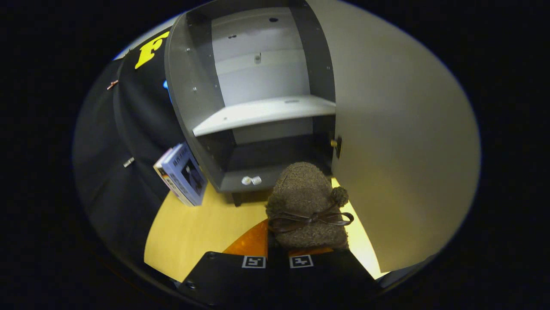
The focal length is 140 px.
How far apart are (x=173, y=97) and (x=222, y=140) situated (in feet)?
0.816

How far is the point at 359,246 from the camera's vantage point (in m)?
0.253

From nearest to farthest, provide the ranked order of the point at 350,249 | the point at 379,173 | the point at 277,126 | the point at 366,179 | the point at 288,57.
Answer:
the point at 379,173
the point at 366,179
the point at 350,249
the point at 288,57
the point at 277,126

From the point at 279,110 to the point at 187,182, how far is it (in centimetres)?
40.0

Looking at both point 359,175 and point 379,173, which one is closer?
point 379,173

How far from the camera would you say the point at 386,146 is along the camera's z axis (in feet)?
0.472

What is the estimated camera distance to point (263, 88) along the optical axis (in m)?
0.452

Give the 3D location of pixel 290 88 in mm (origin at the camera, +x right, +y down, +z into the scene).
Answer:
(43, -307, 460)

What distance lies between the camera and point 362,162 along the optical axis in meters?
0.211

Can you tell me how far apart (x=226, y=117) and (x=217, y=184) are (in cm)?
19.5

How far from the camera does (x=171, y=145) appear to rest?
59.1cm

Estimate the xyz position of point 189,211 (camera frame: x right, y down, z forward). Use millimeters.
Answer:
(-349, 227, 441)

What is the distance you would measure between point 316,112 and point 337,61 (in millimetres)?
133

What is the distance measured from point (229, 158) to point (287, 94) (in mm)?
341

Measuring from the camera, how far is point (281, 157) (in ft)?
1.455

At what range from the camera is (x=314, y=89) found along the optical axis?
40.2cm

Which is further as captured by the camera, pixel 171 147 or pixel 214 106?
pixel 171 147

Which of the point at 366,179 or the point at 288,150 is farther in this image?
the point at 288,150

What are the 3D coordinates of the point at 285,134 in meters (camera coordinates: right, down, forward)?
(0.029, -0.124, 0.575)

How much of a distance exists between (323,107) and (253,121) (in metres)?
0.144

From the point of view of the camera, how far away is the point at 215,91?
1.264 ft

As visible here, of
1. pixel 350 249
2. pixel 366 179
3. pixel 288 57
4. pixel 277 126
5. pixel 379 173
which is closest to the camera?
pixel 379 173

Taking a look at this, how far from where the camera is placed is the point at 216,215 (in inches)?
16.52
